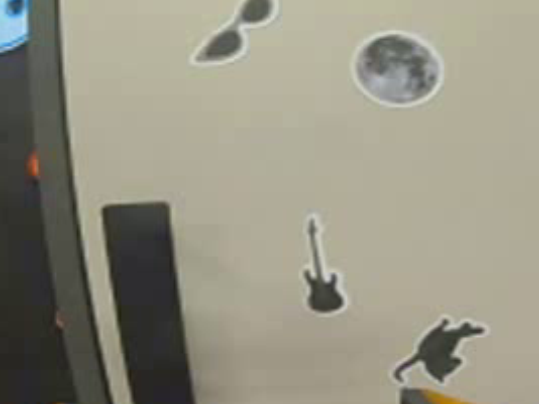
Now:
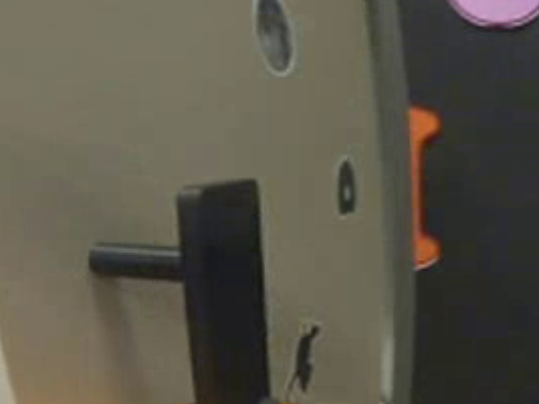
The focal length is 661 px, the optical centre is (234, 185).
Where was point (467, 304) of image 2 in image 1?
out of view
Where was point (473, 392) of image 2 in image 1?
out of view
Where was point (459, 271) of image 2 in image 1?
out of view
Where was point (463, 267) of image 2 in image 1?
out of view
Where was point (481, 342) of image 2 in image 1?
out of view
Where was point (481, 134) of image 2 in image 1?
out of view
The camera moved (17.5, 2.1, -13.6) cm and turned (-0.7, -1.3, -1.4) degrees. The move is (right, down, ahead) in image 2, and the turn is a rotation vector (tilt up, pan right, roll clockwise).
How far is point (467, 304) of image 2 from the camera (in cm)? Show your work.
Match in image 1: out of view, so can't triangulate
Depth ≈ 102.1 cm
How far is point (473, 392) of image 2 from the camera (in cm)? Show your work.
Match in image 1: out of view, so can't triangulate
Depth ≈ 102.5 cm
